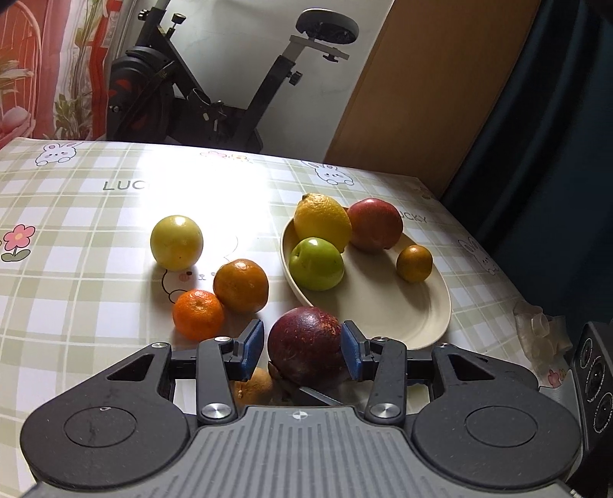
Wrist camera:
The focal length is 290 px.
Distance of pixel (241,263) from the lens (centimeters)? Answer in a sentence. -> The estimated depth of pixel (241,263) from the camera is 20.5 cm.
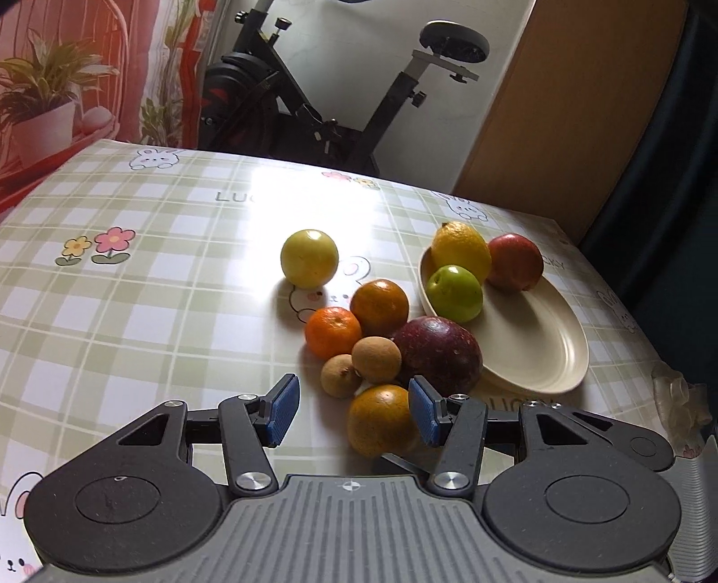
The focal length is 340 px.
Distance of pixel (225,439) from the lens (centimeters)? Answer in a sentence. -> The estimated depth of pixel (225,439) from the camera is 7.5 cm.
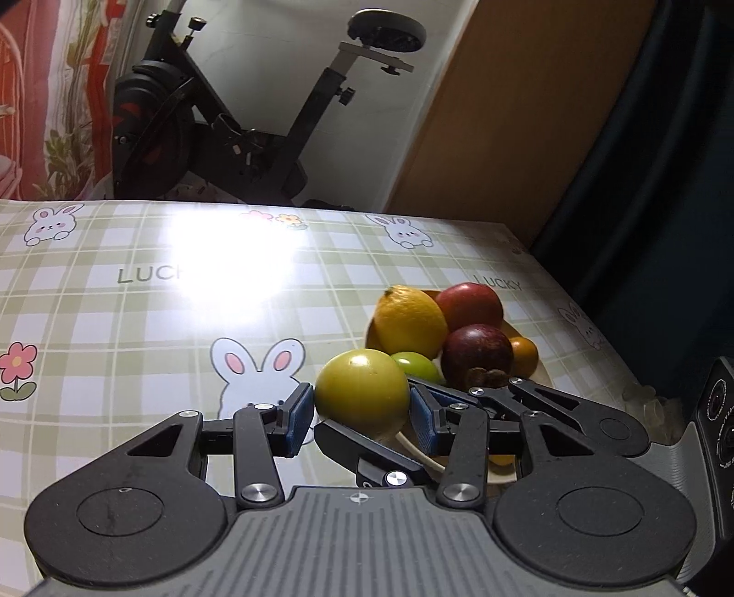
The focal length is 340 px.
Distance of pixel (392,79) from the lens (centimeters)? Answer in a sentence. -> The estimated depth of pixel (392,79) from the camera is 100.8 cm.
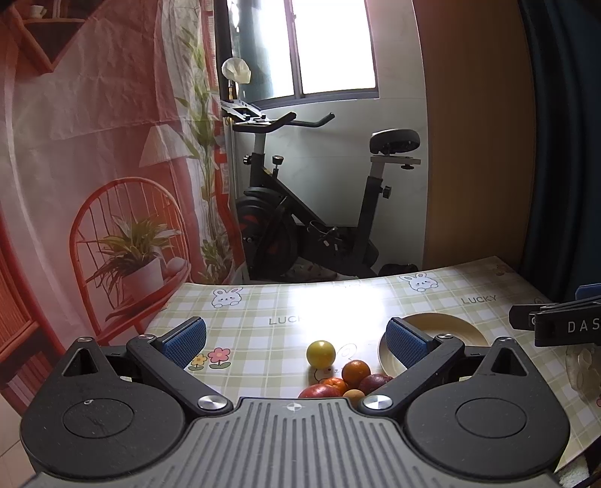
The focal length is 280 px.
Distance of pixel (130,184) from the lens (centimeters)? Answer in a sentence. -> The estimated depth of pixel (130,184) from the camera is 64.8 cm.
